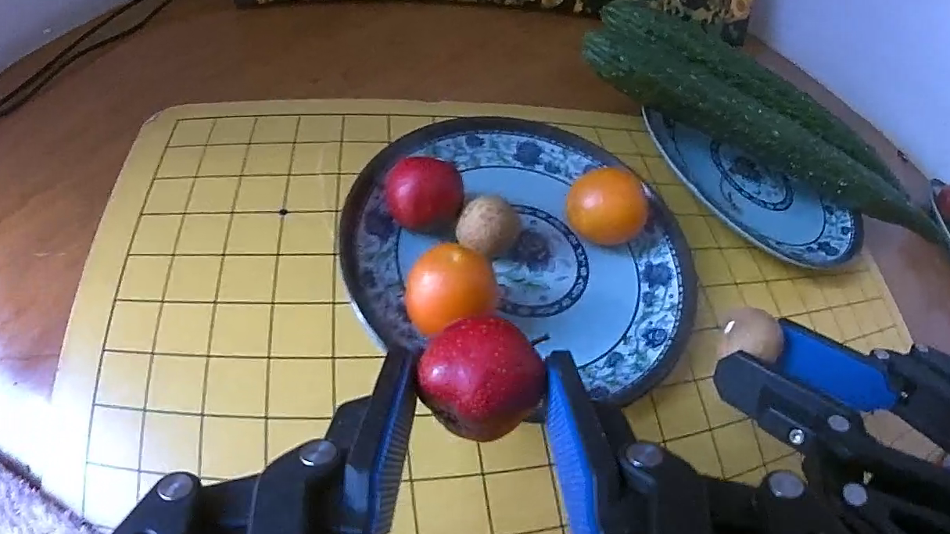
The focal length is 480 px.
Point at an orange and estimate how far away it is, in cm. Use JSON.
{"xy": [449, 285], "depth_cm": 14.8}
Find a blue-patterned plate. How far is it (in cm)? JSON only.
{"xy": [618, 306], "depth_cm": 19.1}
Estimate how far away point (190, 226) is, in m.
0.18
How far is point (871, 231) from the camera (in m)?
0.28
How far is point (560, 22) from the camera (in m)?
0.36
